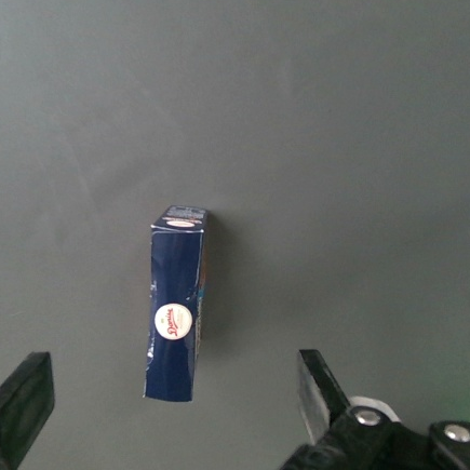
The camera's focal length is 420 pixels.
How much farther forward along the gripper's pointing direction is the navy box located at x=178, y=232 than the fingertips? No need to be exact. ~16 cm
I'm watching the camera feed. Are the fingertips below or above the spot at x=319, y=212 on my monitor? below
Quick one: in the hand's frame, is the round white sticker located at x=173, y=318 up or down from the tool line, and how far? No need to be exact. down by 5 cm
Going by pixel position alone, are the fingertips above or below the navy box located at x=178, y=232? below
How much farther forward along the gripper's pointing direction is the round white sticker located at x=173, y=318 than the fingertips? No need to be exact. ~15 cm
